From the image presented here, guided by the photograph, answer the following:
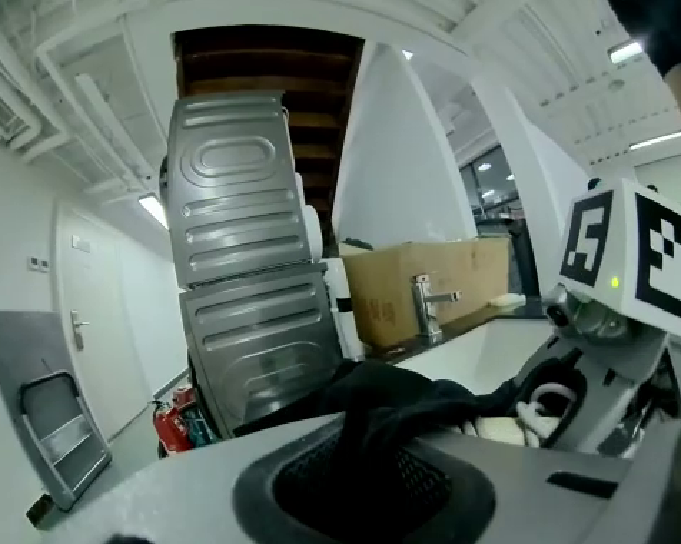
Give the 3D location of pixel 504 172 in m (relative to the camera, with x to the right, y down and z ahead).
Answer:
(3.810, -2.522, 4.242)

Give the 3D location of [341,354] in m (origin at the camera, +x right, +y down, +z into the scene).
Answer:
(0.001, 0.315, 0.785)

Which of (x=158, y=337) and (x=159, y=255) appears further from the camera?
(x=159, y=255)

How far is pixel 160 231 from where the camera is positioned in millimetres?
3210

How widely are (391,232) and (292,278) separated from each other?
3.793 ft

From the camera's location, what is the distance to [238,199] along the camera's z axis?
0.74 metres

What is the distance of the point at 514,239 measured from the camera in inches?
60.26

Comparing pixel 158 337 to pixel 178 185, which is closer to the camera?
pixel 178 185

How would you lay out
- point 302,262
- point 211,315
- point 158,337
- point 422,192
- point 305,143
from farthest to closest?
point 158,337, point 305,143, point 422,192, point 302,262, point 211,315

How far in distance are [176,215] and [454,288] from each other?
0.98 metres

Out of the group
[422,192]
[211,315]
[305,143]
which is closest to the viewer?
[211,315]

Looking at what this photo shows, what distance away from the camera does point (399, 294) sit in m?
0.71

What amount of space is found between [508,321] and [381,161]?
1537mm

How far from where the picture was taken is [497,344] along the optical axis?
49.6cm

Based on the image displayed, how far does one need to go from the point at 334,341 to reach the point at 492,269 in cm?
67.9

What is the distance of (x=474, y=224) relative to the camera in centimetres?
109.2

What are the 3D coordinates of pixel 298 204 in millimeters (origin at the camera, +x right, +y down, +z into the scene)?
(-160, -261, 819)

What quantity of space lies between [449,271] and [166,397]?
3.31 meters

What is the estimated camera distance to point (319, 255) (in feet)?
2.93

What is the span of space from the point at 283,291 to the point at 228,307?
197 mm

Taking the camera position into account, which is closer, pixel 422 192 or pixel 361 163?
pixel 422 192

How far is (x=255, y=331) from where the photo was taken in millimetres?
693

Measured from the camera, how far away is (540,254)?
4.250ft
